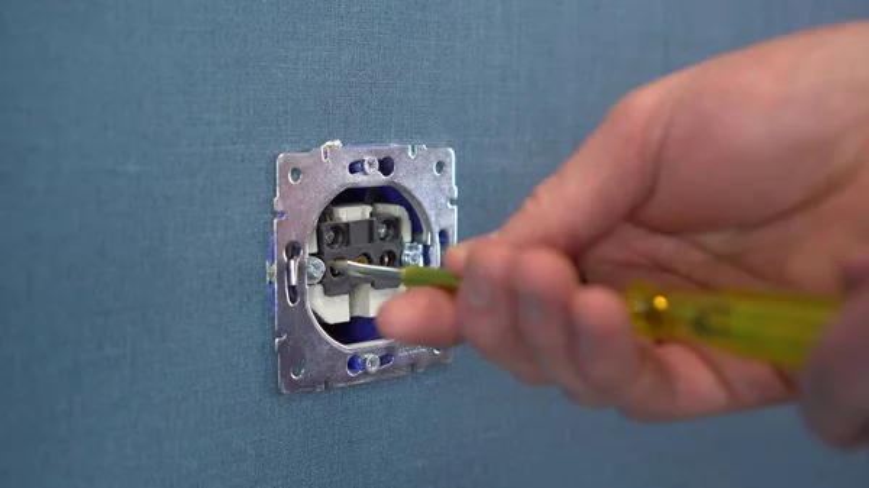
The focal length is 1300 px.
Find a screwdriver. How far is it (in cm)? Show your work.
Pixel: (688, 313)
Opposite edges: (332, 265), (819, 330)
Apparent size = √((819 − 332)² + (330 − 265)²) = 491 px
Actual size ≈ 16.0 cm
Depth = focal length × actual size / apparent size = 1300 × 16.0 / 491 = 42.4 cm
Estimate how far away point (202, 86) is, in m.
0.55
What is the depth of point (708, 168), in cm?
52.8
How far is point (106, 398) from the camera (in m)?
0.54
